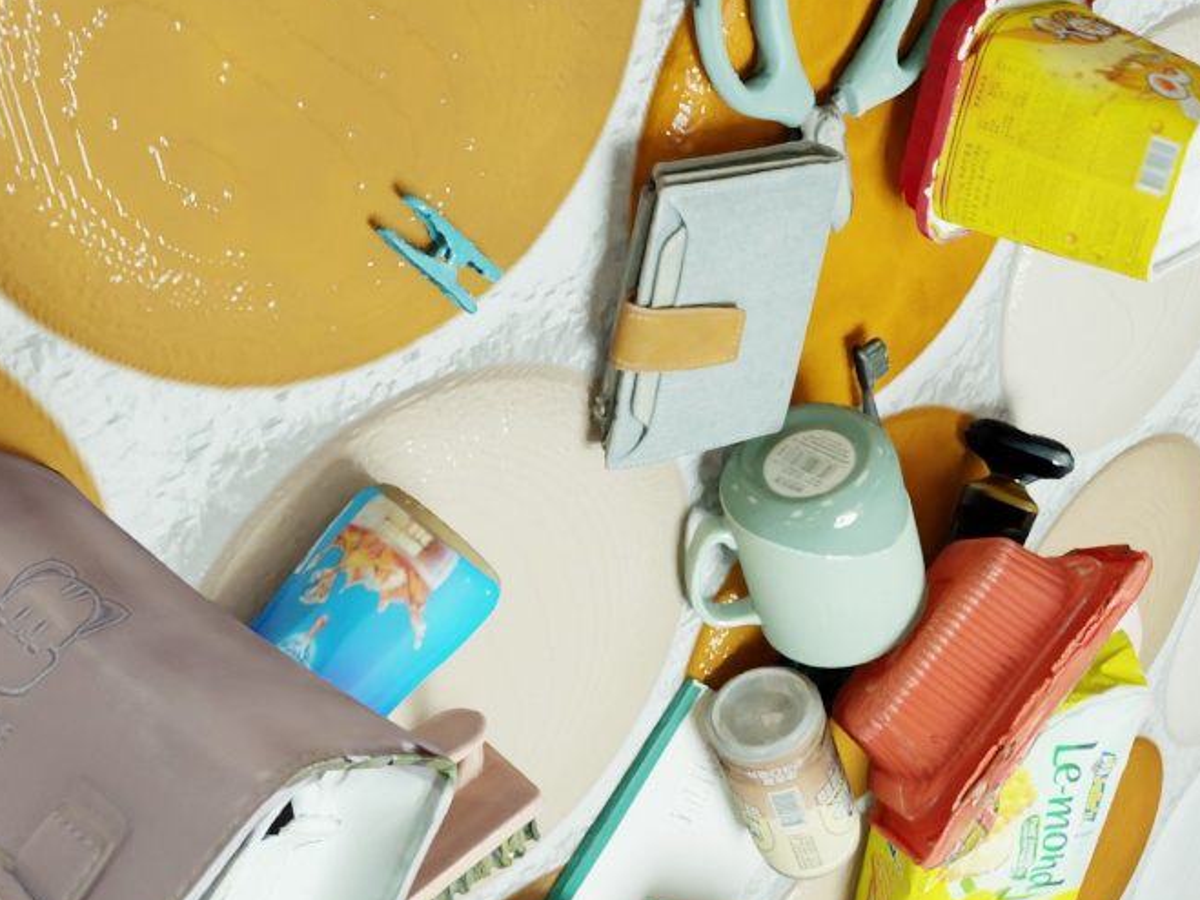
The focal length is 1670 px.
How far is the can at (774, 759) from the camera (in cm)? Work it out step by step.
Endpoints: (743, 672), (826, 875)
Physical size: about 11.1 cm
Apparent size = sqrt((826 - 743)^2 + (875 - 672)^2) = 219 px
Distance from the camera = focal length * physical size / apparent size = 1670 * 11.1 / 219 = 84.6 cm
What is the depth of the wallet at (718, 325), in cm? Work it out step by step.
Endpoints: (756, 148), (679, 459)
Physical size: about 13.1 cm
Apparent size = sqrt((756 - 679)^2 + (459 - 148)^2) = 320 px
Distance from the camera = focal length * physical size / apparent size = 1670 * 13.1 / 320 = 68.4 cm
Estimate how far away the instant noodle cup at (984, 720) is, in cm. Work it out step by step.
Endpoints: (1125, 545), (902, 853)
Physical size: about 19.0 cm
Apparent size = sqrt((1125 - 902)^2 + (853 - 545)^2) = 380 px
Distance from the camera = focal length * physical size / apparent size = 1670 * 19.0 / 380 = 83.5 cm
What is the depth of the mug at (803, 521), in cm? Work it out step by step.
Endpoints: (809, 403), (809, 668)
Physical size: about 12.3 cm
Apparent size = 668 - 403 = 265 px
Distance from the camera = focal length * physical size / apparent size = 1670 * 12.3 / 265 = 77.5 cm
